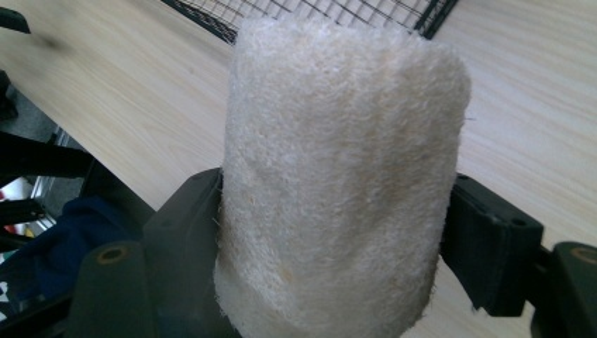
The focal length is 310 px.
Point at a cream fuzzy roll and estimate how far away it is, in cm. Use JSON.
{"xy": [349, 95], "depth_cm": 5.9}
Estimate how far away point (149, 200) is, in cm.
33.5
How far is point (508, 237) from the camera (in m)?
0.065
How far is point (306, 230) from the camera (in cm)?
6.7
